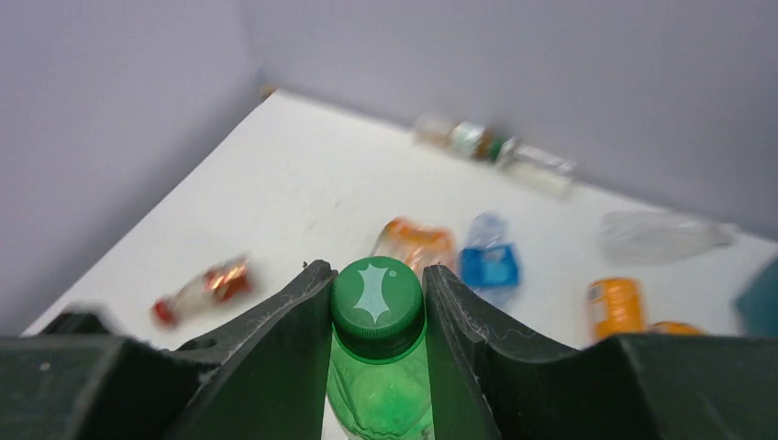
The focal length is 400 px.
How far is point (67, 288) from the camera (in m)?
0.66
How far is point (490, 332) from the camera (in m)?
0.08
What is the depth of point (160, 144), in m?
0.74
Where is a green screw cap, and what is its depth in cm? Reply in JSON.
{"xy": [376, 289], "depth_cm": 12.5}
